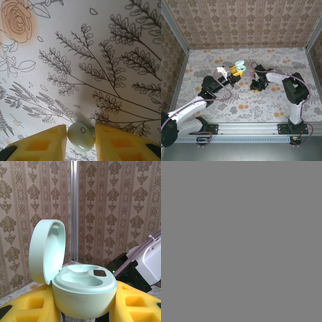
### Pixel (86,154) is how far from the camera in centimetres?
approx. 11.5 centimeters

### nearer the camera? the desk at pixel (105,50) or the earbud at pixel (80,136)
the desk

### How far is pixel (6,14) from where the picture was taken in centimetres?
approx. 8.4 centimeters

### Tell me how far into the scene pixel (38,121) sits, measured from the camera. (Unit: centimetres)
approx. 12.7 centimeters

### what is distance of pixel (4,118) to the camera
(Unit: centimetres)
approx. 16.0 centimeters

